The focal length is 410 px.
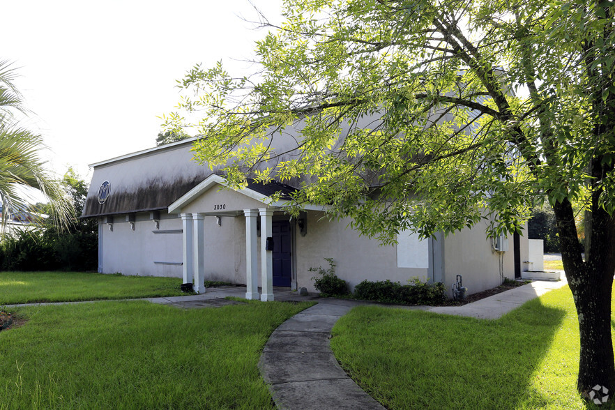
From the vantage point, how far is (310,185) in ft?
17.5

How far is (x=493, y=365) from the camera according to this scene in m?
4.85

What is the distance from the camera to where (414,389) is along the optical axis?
4141mm

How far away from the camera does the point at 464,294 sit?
983cm

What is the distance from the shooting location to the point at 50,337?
6020 millimetres

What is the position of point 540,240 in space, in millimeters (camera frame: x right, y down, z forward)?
(9393, 1450, 16688)

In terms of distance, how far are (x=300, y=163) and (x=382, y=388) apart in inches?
122

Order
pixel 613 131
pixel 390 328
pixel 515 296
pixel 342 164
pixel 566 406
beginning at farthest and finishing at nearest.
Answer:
pixel 515 296 → pixel 390 328 → pixel 342 164 → pixel 566 406 → pixel 613 131

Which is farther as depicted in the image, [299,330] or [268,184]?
[268,184]

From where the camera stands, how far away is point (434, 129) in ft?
18.0

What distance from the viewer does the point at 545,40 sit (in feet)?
10.6

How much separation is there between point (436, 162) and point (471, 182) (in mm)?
1298

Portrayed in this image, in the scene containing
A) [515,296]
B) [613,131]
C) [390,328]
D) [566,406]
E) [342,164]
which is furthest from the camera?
[515,296]

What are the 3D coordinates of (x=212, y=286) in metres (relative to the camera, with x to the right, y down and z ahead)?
(-3.01, 2.57, 13.05)

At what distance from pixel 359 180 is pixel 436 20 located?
2003 mm

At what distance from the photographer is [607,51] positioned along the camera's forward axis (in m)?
3.01

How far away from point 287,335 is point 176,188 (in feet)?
33.0

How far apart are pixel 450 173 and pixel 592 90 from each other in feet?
4.70

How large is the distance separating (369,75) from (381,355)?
3382 mm

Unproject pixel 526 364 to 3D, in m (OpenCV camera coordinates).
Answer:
(2.61, 1.90, 4.91)

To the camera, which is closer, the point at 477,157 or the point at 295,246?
the point at 477,157

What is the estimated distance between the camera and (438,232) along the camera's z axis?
9.27 meters

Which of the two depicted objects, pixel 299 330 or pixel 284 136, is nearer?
pixel 299 330
